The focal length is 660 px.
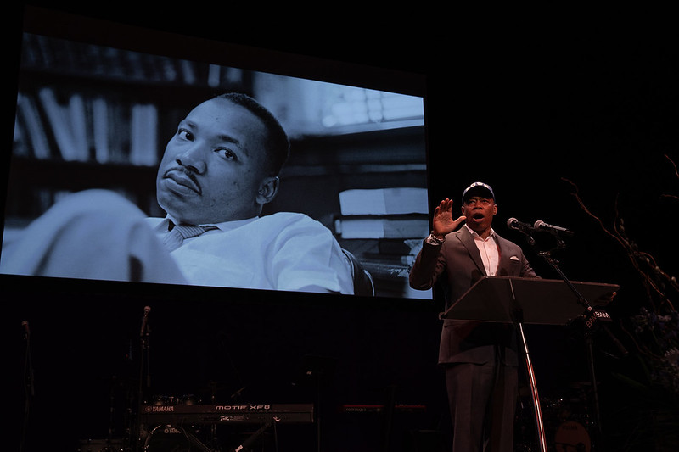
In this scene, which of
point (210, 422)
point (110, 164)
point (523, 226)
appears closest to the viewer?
point (523, 226)

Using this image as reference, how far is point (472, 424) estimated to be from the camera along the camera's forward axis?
2.68m

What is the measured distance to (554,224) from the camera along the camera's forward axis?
21.6 ft

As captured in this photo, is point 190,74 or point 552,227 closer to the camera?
point 552,227

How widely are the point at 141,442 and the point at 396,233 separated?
8.66 feet

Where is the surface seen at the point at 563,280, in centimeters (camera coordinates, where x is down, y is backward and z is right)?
(20, -246, 84)

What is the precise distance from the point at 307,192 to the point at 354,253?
653 mm

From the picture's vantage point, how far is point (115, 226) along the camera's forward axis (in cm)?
498

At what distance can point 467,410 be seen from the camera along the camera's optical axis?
2.69 meters

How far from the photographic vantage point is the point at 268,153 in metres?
5.54

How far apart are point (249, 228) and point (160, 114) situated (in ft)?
3.80

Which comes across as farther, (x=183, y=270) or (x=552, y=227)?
(x=183, y=270)

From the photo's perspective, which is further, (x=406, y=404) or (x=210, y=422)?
(x=406, y=404)

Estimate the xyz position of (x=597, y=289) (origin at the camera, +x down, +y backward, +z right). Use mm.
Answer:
(242, -2500, 982)

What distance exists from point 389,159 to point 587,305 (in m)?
3.54

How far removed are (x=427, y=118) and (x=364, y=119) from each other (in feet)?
2.21

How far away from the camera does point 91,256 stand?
489 centimetres

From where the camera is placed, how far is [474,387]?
2.71 m

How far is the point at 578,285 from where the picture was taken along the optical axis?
242 centimetres

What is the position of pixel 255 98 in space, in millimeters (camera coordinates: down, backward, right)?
(-1079, -5574, -716)

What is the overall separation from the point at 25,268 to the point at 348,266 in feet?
8.11

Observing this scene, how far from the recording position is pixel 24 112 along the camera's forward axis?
16.0 ft

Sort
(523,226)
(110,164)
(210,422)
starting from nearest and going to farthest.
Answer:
(523,226) → (210,422) → (110,164)
